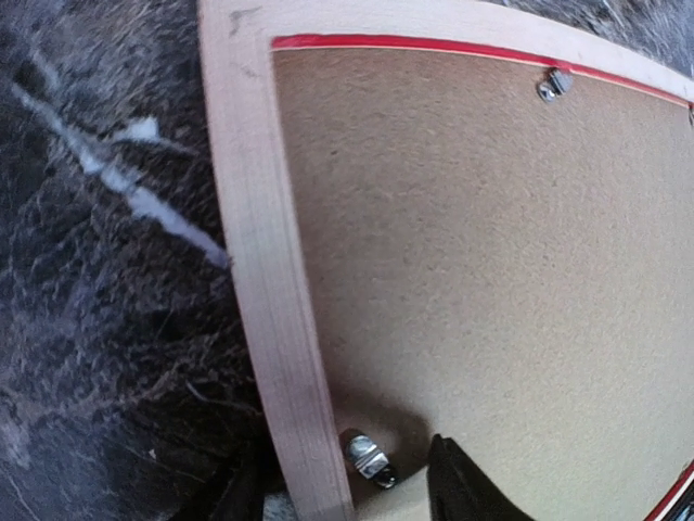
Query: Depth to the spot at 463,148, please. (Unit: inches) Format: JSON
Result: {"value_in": 4.1}
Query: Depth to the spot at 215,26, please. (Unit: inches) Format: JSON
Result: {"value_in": 3.2}
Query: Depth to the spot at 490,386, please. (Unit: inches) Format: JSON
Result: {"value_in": 4.3}
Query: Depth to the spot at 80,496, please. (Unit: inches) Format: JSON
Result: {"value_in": 3.1}
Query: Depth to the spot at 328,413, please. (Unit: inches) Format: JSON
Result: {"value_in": 3.7}
